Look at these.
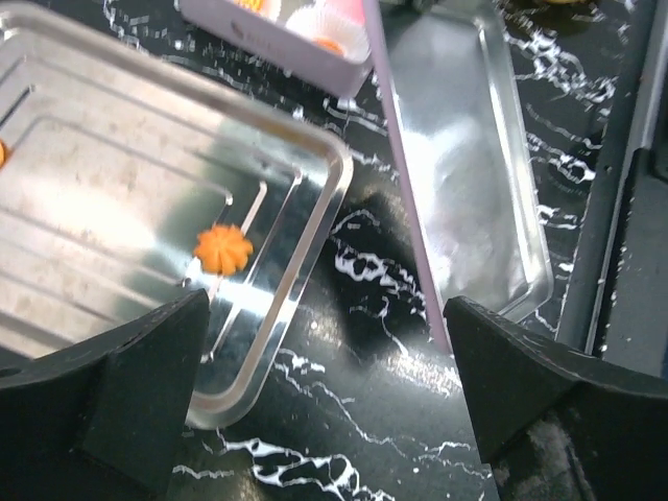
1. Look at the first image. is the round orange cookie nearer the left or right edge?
Left
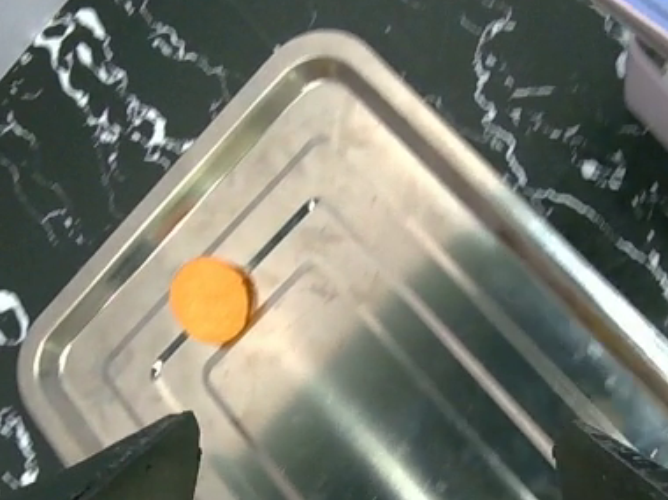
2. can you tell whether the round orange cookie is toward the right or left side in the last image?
Left
